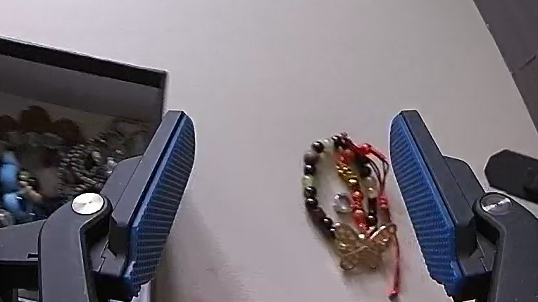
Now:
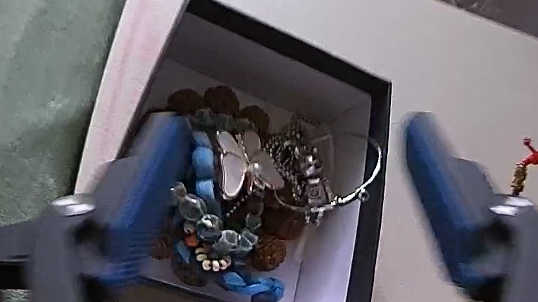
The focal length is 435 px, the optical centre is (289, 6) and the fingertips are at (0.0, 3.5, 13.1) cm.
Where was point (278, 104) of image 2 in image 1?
[96, 111]
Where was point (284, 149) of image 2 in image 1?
[87, 155]
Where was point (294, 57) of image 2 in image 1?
[73, 68]
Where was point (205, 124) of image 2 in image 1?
[12, 144]
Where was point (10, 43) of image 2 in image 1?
out of view
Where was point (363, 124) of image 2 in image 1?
[157, 116]
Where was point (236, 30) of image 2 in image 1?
[17, 55]
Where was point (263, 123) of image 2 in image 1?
[71, 133]
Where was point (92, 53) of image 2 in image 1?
out of view
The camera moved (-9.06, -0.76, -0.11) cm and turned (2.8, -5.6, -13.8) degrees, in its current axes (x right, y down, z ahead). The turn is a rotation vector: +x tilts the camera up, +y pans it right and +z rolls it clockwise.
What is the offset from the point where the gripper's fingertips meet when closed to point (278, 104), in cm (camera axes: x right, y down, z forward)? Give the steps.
In image 1: (96, 111)
Lens distortion: too large to triangulate
Depth by eye ~ 22.1 cm
Right of the camera = (x - centre x) * depth / focal length = (278 - 289) * 22.1 / 435 = -0.6 cm
Down from the camera = (y - centre y) * depth / focal length = (104 - 6) * 22.1 / 435 = 5.0 cm
Offset = (right, down, depth) - fingertips = (-0.6, 5.0, 22.1) - (0.0, 3.5, 13.1) = (-0.6, 1.5, 9.0) cm
Is that point where the fingertips would close? no
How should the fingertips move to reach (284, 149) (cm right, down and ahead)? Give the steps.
In image 1: (87, 155)
Lens distortion: too large to triangulate
Depth by eye ~ 18.9 cm
Right of the camera ~ -0.2 cm
Down from the camera ~ 6.5 cm
Offset = (right, down, depth) - fingertips = (-0.2, 6.5, 18.9) - (0.0, 3.5, 13.1) = (-0.2, 3.0, 5.8) cm
Is that point where the fingertips would close? no
